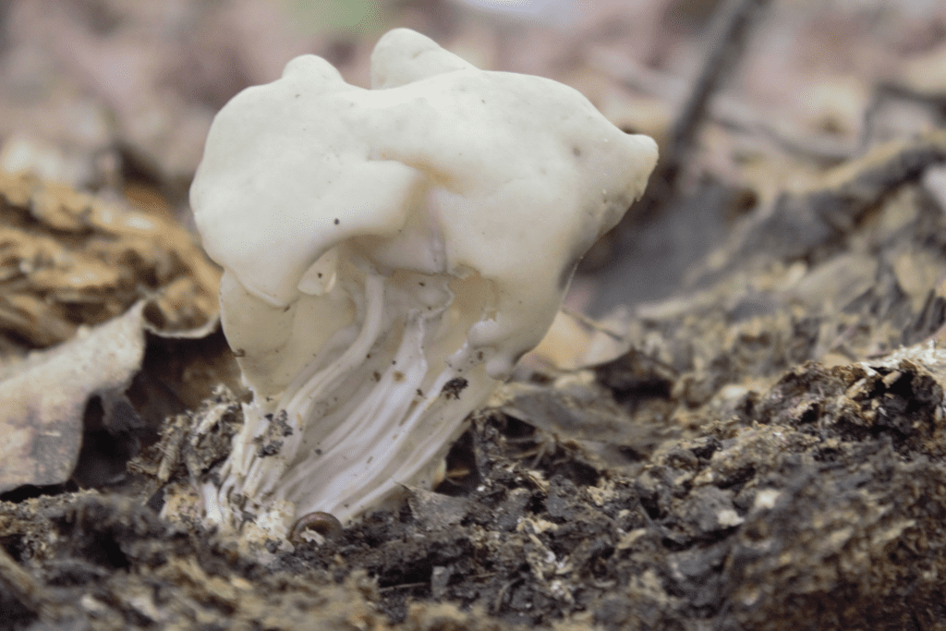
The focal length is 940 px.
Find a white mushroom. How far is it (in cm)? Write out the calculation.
Pixel: (392, 260)
Edges: (225, 524), (513, 74)
Size in the image = √((513 − 225)² + (524 − 74)²) = 534 px
Actual size ≈ 5.5 cm
Distance from the camera = focal length × actual size ÷ size in the image = 940 × 5.5 ÷ 534 = 9.7 cm
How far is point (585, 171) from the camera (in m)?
0.096
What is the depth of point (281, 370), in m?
0.103
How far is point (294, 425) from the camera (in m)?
0.105
